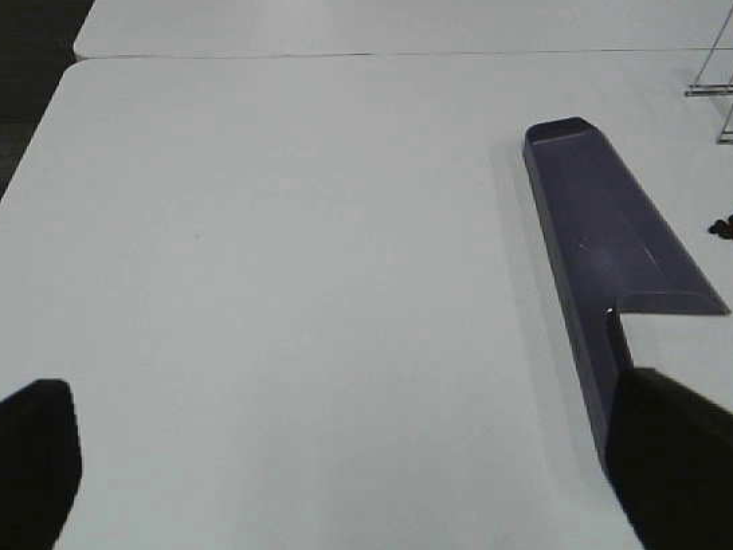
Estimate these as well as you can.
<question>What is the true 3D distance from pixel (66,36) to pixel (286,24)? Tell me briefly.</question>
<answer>About 1608 millimeters, straight-line.</answer>
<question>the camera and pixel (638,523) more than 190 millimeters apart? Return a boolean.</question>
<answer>false</answer>
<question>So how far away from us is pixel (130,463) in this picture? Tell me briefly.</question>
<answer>Roughly 372 millimeters.</answer>
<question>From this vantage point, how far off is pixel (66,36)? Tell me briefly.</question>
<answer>Estimated at 1974 millimeters.</answer>
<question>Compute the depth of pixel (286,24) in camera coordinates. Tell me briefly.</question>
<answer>Roughly 679 millimeters.</answer>
